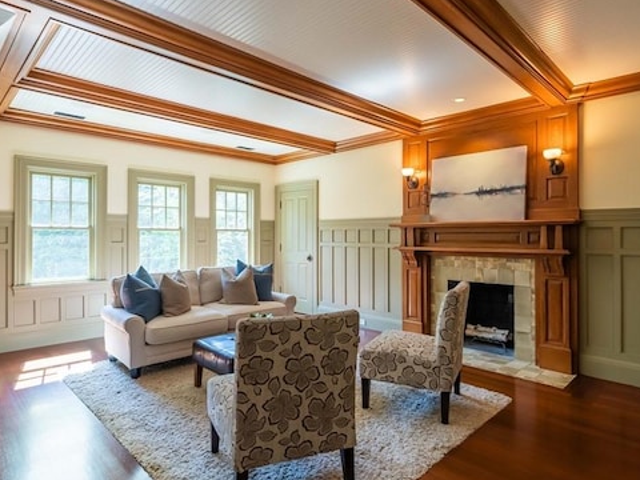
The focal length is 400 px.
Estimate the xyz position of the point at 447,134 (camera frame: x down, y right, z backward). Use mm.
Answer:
(-1247, 1492, -4924)

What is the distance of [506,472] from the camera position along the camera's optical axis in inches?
92.0

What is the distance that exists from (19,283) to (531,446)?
5183mm

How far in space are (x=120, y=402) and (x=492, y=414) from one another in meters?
2.90

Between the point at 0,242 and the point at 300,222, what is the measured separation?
4015 mm

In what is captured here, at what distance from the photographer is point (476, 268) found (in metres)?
4.68

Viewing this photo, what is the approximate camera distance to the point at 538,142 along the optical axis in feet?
14.1

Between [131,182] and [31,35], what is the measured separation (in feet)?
9.59

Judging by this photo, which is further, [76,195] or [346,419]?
[76,195]

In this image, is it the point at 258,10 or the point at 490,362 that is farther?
the point at 490,362

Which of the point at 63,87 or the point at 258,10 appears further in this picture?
the point at 63,87

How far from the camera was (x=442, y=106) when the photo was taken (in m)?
4.46

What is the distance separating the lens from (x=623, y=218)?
12.5ft

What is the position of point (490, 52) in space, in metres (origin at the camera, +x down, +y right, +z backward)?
(-1.29, 1.17, -2.92)

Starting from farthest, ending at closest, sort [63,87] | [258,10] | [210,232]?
[210,232]
[63,87]
[258,10]

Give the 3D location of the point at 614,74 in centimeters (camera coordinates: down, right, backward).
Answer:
(-142, 252, -370)

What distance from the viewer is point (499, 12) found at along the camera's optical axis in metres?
2.60

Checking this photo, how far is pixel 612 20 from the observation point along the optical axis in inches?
109

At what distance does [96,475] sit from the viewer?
215cm

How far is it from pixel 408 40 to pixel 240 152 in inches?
156

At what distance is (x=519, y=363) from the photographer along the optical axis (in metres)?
4.27

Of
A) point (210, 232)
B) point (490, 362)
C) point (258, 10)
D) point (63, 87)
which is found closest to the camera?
point (258, 10)

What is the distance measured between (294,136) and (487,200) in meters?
2.55
